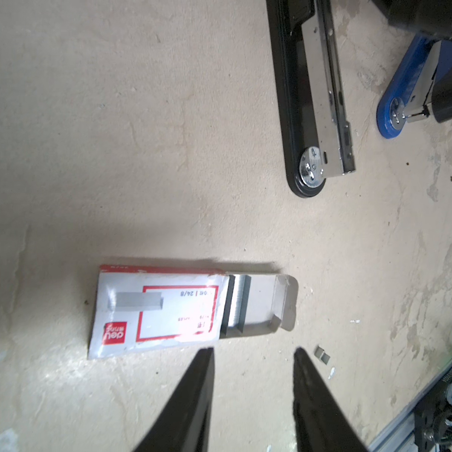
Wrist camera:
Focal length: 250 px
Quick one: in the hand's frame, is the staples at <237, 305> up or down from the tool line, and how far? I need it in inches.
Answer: down 1.4 inches
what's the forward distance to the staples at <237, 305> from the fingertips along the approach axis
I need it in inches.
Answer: approximately 2.5 inches
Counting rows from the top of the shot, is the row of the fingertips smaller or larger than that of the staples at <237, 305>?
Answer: larger
